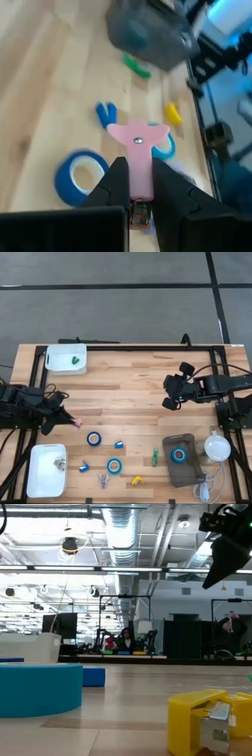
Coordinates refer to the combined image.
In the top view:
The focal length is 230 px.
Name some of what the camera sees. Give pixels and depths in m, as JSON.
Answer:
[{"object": "pink staple remover", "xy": [137, 150], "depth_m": 0.107}]

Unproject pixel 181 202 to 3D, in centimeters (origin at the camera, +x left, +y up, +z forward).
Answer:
(-1.6, -2.2, 6.4)

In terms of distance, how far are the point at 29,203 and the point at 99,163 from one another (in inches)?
3.37

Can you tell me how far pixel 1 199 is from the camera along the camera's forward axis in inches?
8.35

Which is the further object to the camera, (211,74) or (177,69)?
(211,74)

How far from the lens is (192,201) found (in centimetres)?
6.5

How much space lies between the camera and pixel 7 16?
33.4cm

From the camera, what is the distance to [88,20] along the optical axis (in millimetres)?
456

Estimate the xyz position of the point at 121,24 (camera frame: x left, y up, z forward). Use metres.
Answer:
(0.009, 0.194, 0.437)

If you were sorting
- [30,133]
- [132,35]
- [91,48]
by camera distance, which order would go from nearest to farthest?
[30,133] → [91,48] → [132,35]

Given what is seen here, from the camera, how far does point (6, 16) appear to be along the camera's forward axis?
33.3 cm

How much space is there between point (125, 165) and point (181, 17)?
1.894 feet

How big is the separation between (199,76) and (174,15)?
34.2 cm

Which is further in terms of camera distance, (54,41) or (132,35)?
(132,35)

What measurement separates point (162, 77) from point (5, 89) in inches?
13.32

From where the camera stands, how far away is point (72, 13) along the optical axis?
0.436 m

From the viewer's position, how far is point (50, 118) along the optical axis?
0.950ft

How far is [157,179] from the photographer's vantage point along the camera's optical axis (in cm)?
8.3
